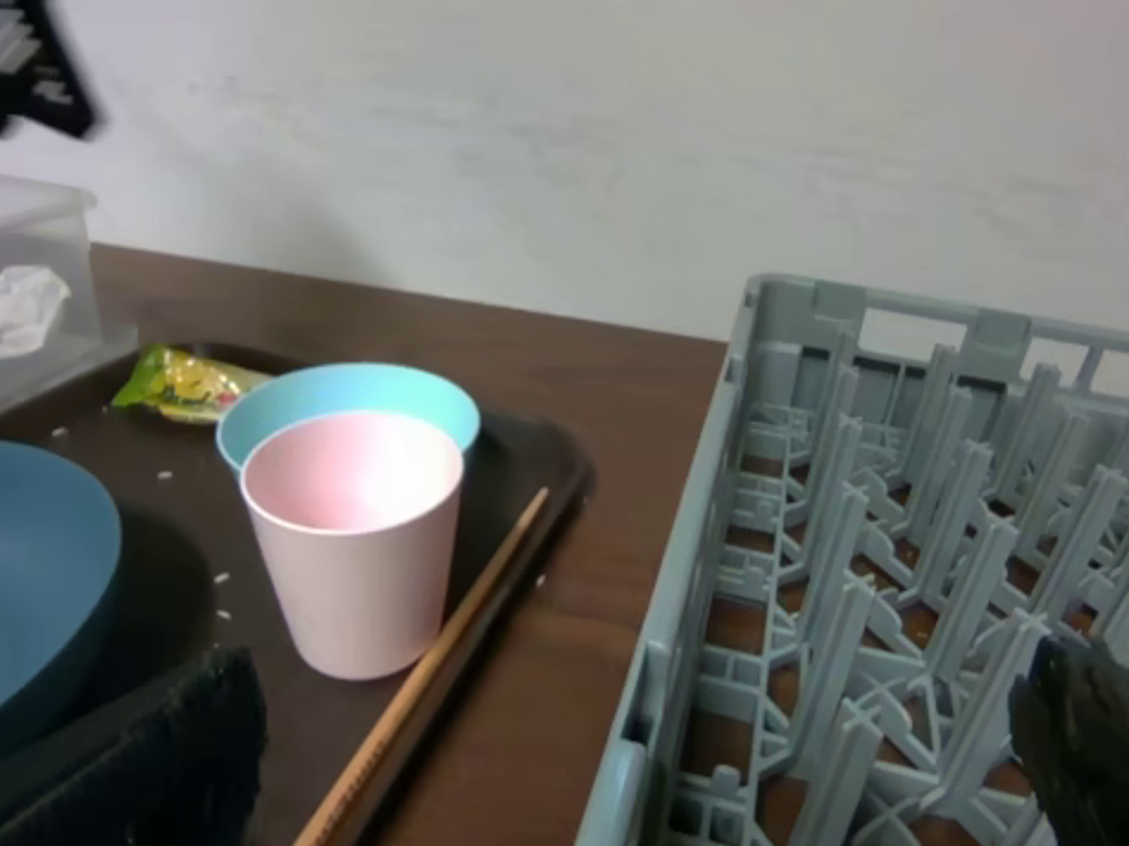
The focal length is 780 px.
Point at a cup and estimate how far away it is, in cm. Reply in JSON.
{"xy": [351, 475], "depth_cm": 30.3}
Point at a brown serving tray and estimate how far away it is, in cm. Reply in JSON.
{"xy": [153, 461], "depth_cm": 40.2}
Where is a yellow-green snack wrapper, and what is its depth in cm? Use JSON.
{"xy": [186, 384], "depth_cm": 44.8}
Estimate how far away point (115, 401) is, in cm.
44.0
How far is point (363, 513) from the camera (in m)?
0.309
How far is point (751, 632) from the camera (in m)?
0.333
